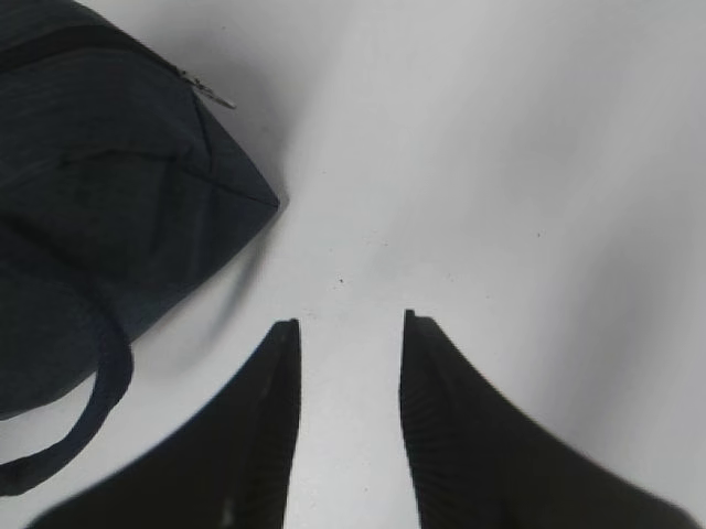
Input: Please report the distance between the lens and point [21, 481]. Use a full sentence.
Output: From where the picture was taken, point [21, 481] is about 0.236 meters away.
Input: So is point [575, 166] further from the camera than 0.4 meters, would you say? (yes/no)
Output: no
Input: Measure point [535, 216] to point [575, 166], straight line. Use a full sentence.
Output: Measured point to point, point [535, 216] and point [575, 166] are 0.040 meters apart.
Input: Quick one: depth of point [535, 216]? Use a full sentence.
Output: The range from the camera to point [535, 216] is 0.343 meters.
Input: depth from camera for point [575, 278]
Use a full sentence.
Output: The z-distance from the camera to point [575, 278] is 0.334 meters.
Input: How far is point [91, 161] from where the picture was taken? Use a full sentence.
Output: The z-distance from the camera to point [91, 161] is 0.203 meters.
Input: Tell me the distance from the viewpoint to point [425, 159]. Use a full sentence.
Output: The camera sees point [425, 159] at a depth of 0.356 meters.
